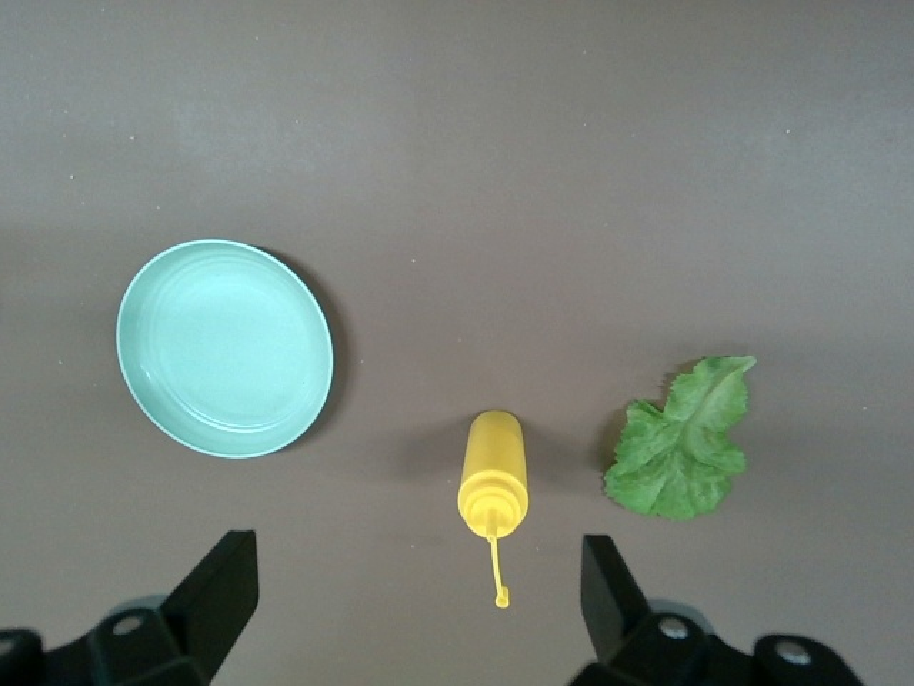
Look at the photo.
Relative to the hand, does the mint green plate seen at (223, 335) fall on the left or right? Left.
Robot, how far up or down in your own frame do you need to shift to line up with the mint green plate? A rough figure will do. Up 29 millimeters.
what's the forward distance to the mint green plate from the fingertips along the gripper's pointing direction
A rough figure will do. 346 millimeters.
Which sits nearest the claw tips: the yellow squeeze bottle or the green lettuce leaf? The yellow squeeze bottle.
